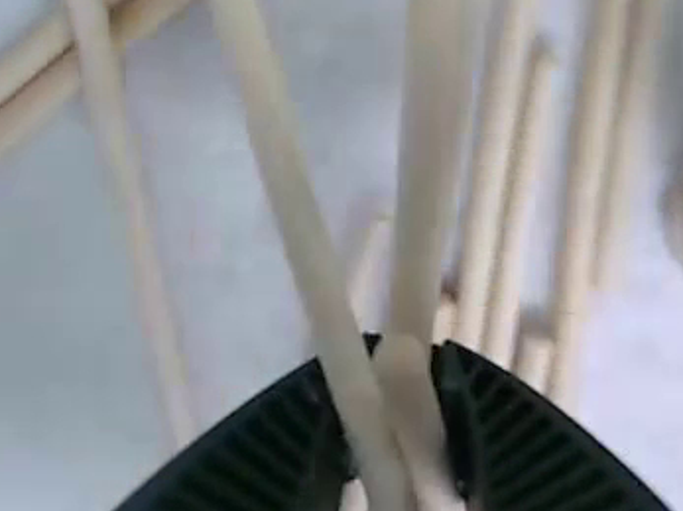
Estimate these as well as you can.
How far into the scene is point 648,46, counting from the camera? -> 14.9 centimeters
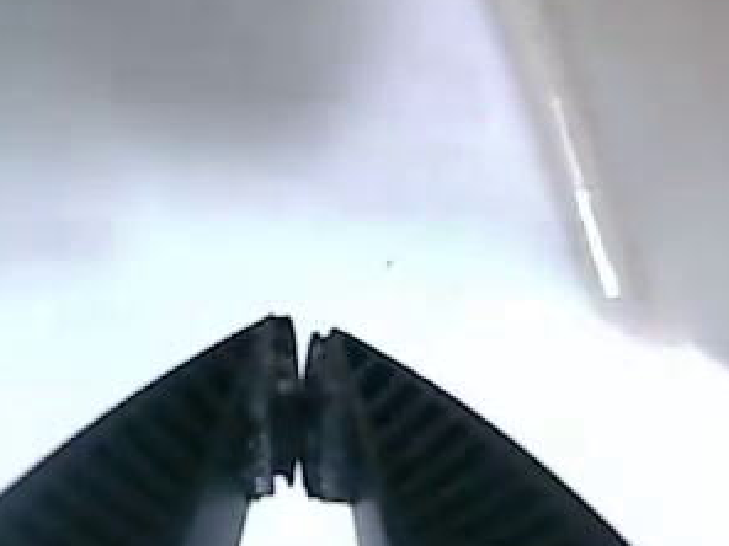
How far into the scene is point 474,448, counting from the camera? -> 11.2 centimeters
